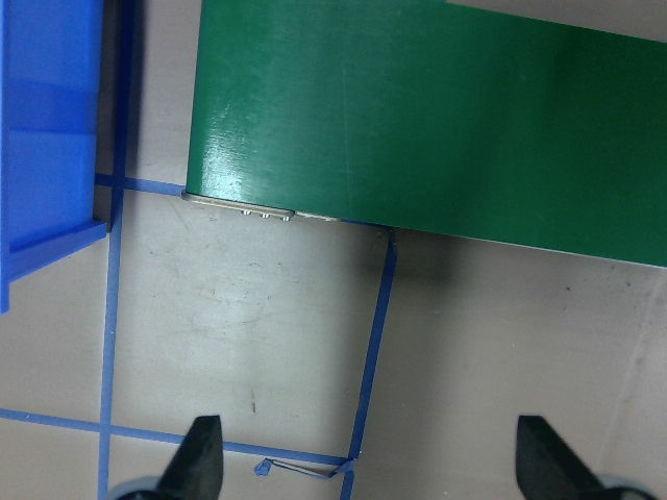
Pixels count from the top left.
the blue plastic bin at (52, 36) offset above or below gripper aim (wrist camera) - 180mm up.
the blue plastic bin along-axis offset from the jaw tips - 171mm.
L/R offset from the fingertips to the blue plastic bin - 197mm to the left.
